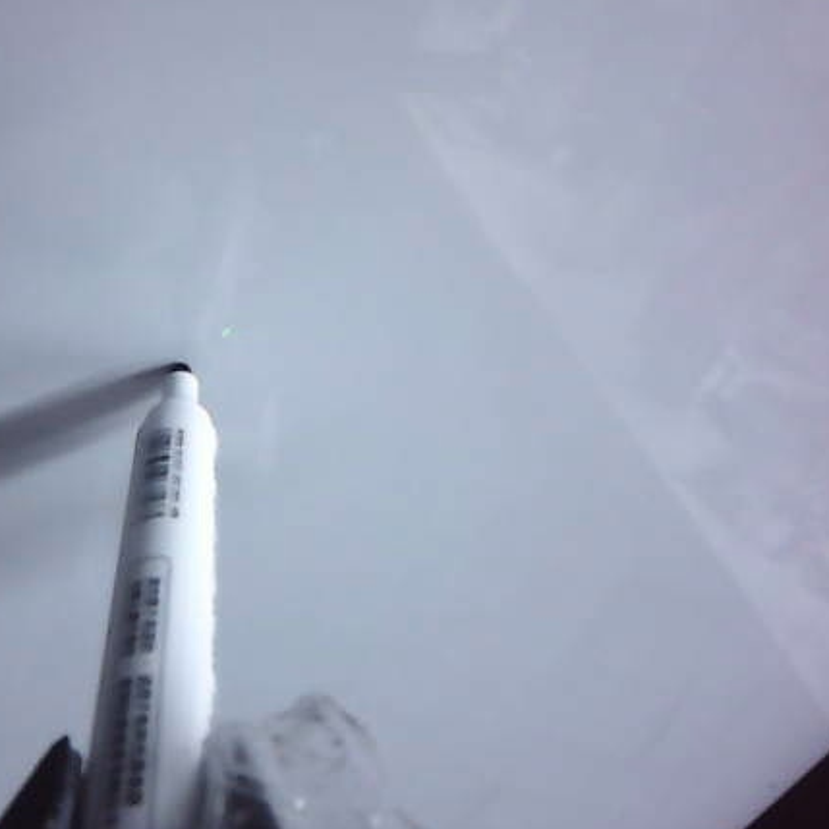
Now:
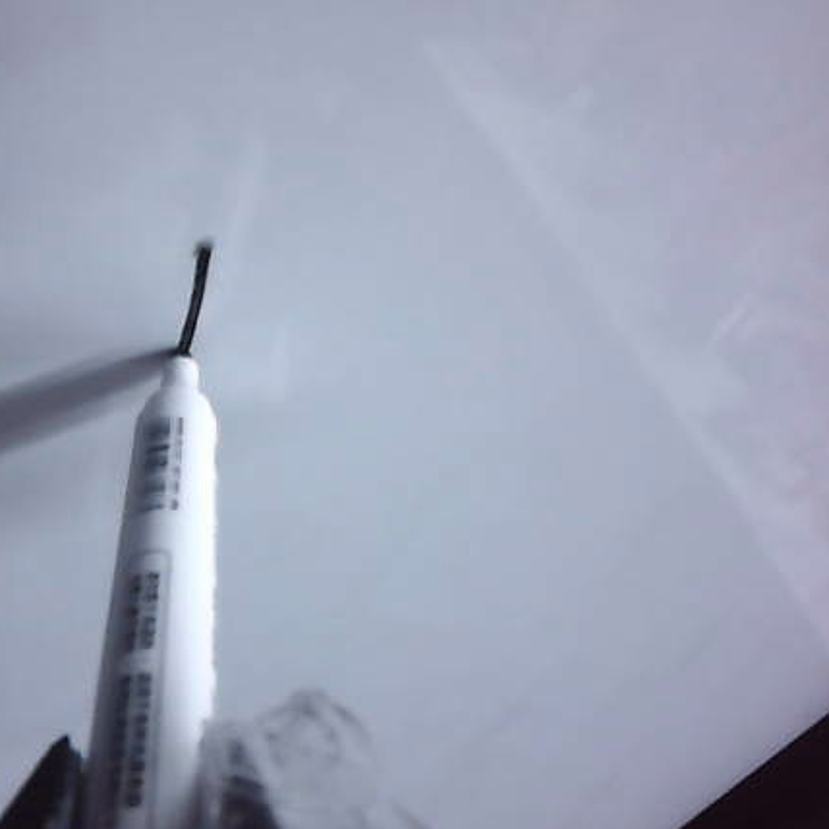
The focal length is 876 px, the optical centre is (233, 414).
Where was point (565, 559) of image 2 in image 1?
[530, 637]
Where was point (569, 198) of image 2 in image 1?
[506, 320]
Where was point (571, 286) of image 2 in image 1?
[514, 395]
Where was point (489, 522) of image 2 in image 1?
[458, 605]
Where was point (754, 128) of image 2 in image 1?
[664, 260]
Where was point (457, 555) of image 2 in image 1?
[429, 636]
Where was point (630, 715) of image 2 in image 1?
[605, 784]
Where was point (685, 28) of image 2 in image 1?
[595, 180]
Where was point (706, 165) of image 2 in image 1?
[624, 291]
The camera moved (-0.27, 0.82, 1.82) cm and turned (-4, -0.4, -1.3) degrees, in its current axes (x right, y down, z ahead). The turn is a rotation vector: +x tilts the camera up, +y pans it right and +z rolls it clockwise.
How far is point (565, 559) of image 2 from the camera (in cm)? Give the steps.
Same point in image 1: (530, 637)
Lens distortion: small
With the camera's turn undone = (530, 637) rotated by (4, 0.4, 1.3) degrees = (528, 580)
Disparity in x = 528 − 565 = -37 px
Pixels from centre = 528 − 233 = 295 px
Depth = (focal length × move right − pixels from centre × move ahead) ÷ disparity = (876 × (-0.27) − 295 × 1.82) ÷ (-37) = (-236.52 − 536.9) ÷ (-37) = -773.42 ÷ (-37) = 20.9 cm
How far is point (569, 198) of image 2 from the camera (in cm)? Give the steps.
Same point in image 1: (506, 320)
Lens distortion: small
With the camera's turn undone = (506, 320) rotated by (4, 0.4, 1.3) degrees = (518, 264)
Disparity in y = 264 − 198 = 66 px
Pixels from centre = 264 − 414 = -150 px
Depth = (focal length × move down − pixels from centre × move ahead) ÷ disparity = (876 × 0.82 − (-150) × 1.82) ÷ 66 = (718.32 − (-273)) ÷ 66 = 991.32 ÷ 66 = 15.0 cm
